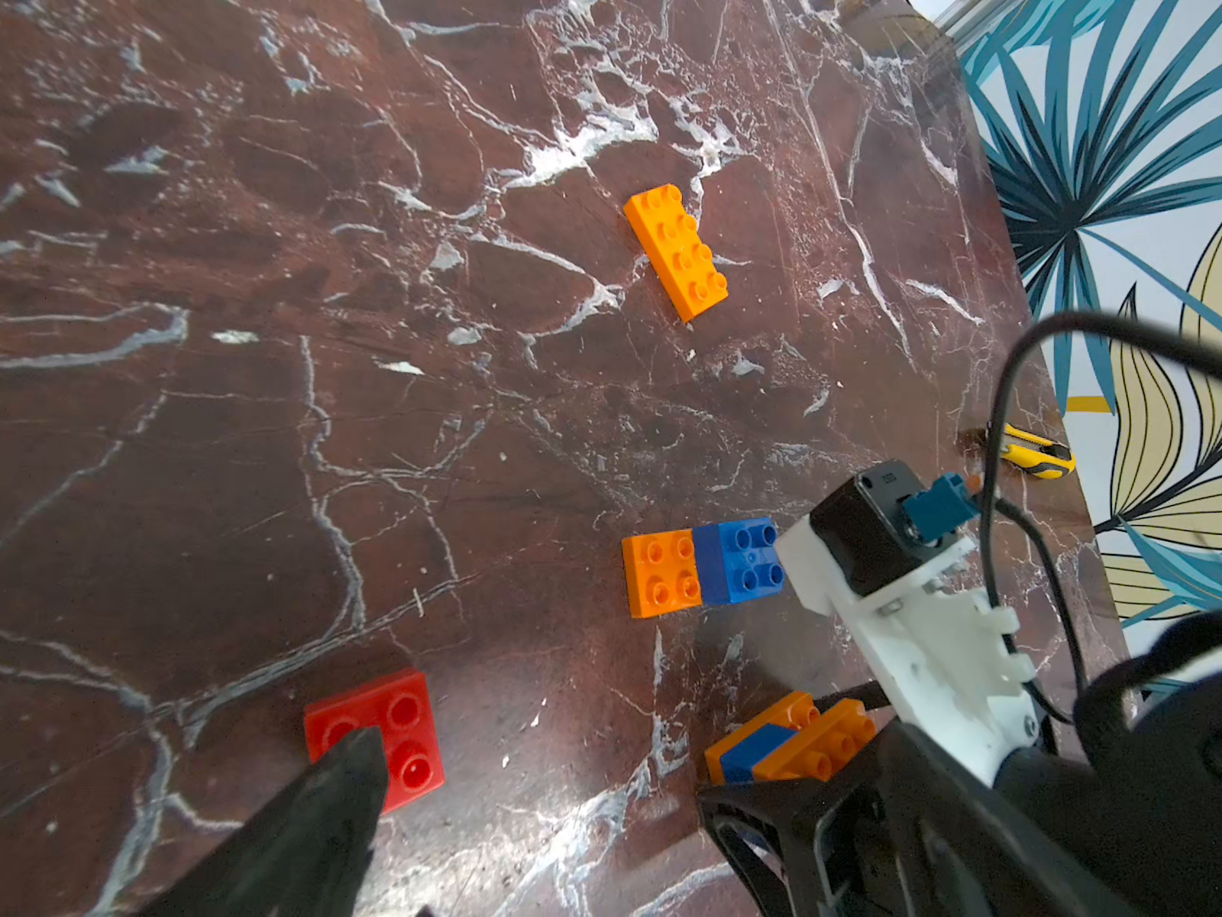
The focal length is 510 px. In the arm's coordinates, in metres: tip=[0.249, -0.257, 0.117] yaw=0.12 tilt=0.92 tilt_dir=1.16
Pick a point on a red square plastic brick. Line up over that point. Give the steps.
Red square plastic brick: pixel (390, 701)
Where the gripper would land: (461, 688)
Gap right in the image ~ -0.026 m
Gap up in the image ~ 0.001 m
Image right, in the arm's axes = (cos(yaw), sin(yaw)) = (cos(0.12), sin(0.12)) = (0.993, 0.120)
Image up, in the arm's axes = (-sin(yaw), cos(yaw)) = (-0.120, 0.993)
Move = gap right * image right + gap up * image up = -0.026 * (0.993, 0.120) + 0.001 * (-0.120, 0.993) = (-0.026, -0.002) m
Target = tip + move = (0.249, -0.257) + (-0.026, -0.002) = (0.223, -0.259) m
Length of the move = sqrt((-0.026)**2 + (-0.002)**2) = 0.026 m
Lined up already (within 0.02 m)? 0.026 >= 0.02, so no
